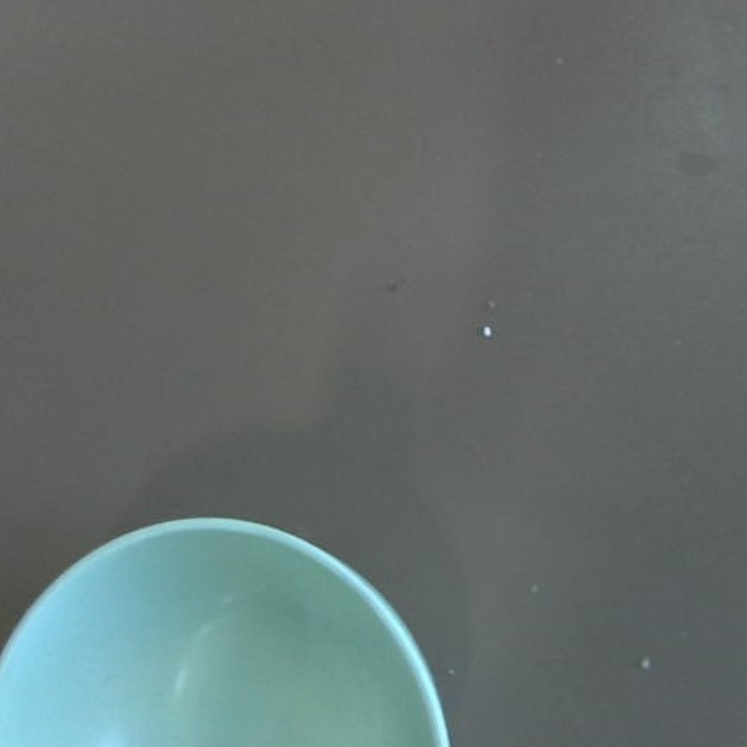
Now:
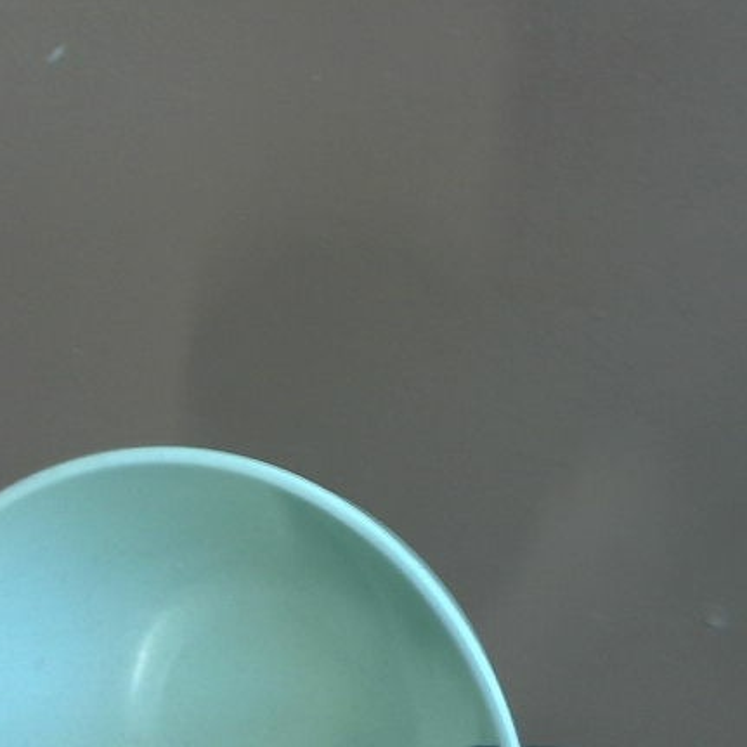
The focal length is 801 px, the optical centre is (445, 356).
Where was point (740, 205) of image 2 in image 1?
[371, 186]
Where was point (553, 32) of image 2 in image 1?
[249, 21]
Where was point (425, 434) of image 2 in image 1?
[80, 355]
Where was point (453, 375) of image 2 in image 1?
[113, 305]
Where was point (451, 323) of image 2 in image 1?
[120, 258]
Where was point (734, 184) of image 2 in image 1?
[369, 168]
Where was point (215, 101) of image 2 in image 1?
out of view
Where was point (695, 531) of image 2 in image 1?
[291, 458]
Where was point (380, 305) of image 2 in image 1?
[61, 236]
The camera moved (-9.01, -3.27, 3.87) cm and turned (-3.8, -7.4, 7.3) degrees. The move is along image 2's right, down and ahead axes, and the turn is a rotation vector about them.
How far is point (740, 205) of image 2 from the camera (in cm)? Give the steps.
In image 1: (371, 186)
Lens distortion: small
Without the rotation = (371, 186) rotated by (3.8, 7.4, -7.3) degrees = (449, 135)
Shift in x = 449 - 740 = -291 px
Pixels from centre = 449 - 445 = 4 px
Depth = (focal length × move right - pixels from centre × move ahead) / shift = (801 × (-9.01) - 4 × 3.87) / (-291) = (-7217.01 - 15.48) / (-291) = -7232.49 / (-291) = 24.9 cm
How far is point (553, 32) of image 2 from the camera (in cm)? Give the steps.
In image 1: (249, 21)
Lens distortion: small
Without the rotation = (249, 21) rotated by (3.8, 7.4, -7.3) degrees = (308, -12)
Shift in x = 308 - 553 = -245 px
Pixels from centre = 308 - 445 = -137 px
Depth = (focal length × move right - pixels from centre × move ahead) / shift = (801 × (-9.01) - (-137) × 3.87) / (-245) = (-7217.01 - (-530.19)) / (-245) = -6686.82 / (-245) = 27.3 cm
